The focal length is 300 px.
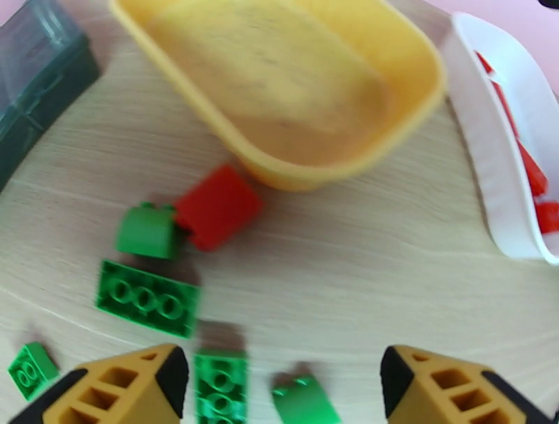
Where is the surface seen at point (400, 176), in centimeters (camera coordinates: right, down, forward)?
(8.9, -3.2, 20.6)

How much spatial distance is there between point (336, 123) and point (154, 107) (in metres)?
0.14

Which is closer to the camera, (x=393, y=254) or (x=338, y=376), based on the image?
(x=338, y=376)

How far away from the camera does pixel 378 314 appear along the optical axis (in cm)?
18.5

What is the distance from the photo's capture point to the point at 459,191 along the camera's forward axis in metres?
0.21

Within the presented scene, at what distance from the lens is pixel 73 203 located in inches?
6.76

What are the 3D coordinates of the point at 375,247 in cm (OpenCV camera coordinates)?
(6.4, 2.0, 19.3)

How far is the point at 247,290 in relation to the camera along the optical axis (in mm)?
178

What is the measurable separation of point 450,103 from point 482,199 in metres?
0.10

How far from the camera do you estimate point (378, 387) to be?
0.575 ft

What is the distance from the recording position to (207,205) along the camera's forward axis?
0.504 feet

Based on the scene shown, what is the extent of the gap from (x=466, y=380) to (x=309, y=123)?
18.4cm

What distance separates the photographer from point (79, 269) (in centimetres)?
16.5

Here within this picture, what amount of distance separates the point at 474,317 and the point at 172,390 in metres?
0.23

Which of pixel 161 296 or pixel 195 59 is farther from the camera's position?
pixel 195 59

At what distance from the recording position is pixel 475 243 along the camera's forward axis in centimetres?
20.6

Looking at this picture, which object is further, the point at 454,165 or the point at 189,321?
the point at 454,165
